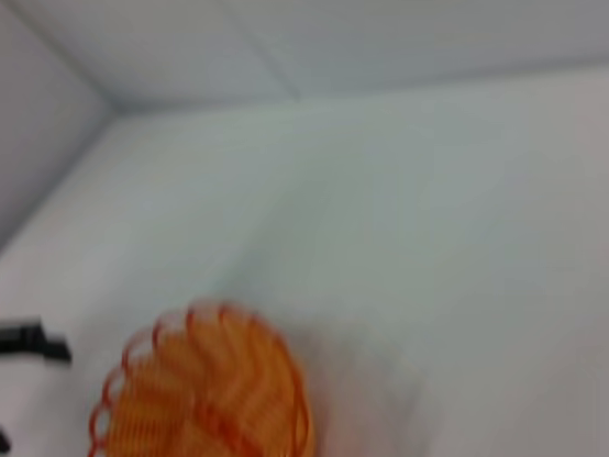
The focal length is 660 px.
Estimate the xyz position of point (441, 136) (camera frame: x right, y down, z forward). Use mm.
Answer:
(93, -63, 455)

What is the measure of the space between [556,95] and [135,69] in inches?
20.15

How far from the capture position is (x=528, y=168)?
391 millimetres

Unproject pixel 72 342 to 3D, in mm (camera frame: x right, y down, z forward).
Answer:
(-200, 98, 575)

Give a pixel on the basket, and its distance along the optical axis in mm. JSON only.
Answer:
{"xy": [207, 408], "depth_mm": 413}

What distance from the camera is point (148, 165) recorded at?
0.713 metres

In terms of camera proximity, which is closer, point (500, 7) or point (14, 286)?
point (500, 7)

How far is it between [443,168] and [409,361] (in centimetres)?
13.9

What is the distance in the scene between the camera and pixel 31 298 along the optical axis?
673 millimetres

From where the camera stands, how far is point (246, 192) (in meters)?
0.559

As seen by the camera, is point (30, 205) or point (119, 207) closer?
point (119, 207)

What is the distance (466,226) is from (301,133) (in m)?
0.218

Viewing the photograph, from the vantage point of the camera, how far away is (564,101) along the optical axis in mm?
408

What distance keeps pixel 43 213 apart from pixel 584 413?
0.678m

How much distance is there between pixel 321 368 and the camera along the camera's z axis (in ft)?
1.275

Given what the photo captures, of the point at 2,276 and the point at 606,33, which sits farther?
the point at 2,276

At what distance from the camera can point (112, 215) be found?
68.7 cm

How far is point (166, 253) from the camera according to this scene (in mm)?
575
